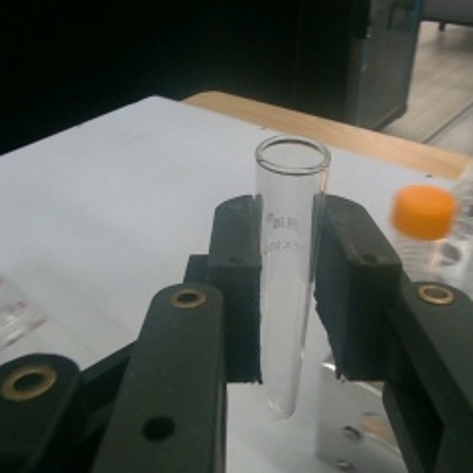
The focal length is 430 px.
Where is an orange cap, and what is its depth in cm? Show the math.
Location: (422, 213)
Endpoints: (395, 205), (453, 219)
Span in pixels = sqrt((453 - 395)**2 + (219 - 205)**2) = 60 px
Actual span ~ 1.9 cm
Distance from the camera = focal length * actual span / span in pixels = 430 * 1.9 / 60 = 13.6 cm
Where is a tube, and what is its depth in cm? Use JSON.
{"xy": [288, 270], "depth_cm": 9.2}
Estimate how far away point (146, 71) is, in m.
1.106
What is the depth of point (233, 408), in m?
0.227
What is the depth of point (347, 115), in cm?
160.2
